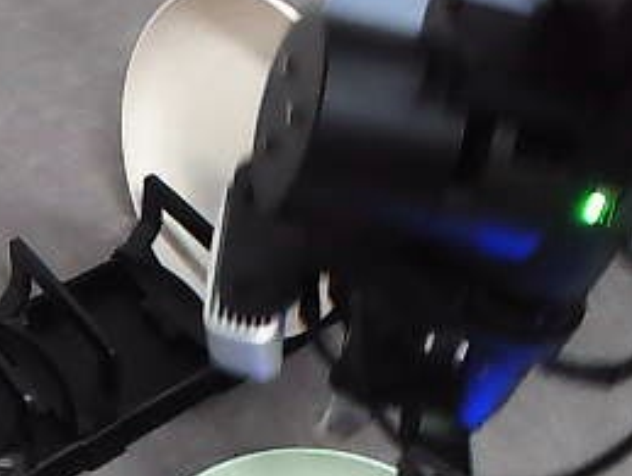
(1) What depth does the camera see pixel (401, 164) at? Use a full sentence.
Solution: The range from the camera to pixel (401, 164) is 31.1 cm.
(2) Which is the far one, pixel (528, 159) or pixel (193, 169)? Use a full sentence.
Solution: In terms of distance to the camera, between pixel (528, 159) and pixel (193, 169) the larger belongs to pixel (193, 169).
(3) Say the depth of pixel (154, 176). Use a full sentence.
Solution: The z-distance from the camera to pixel (154, 176) is 64.2 cm.
(4) Tell me how far into the scene pixel (603, 360) sits, measured from the camera. Use a full sentence.
Solution: The distance from the camera to pixel (603, 360) is 67.3 cm.
(5) Out of pixel (403, 413) and pixel (67, 218), which one is the farther away? Use a full sentence.
Solution: Comparing how far pixel (403, 413) and pixel (67, 218) are from the camera, the farther is pixel (67, 218).
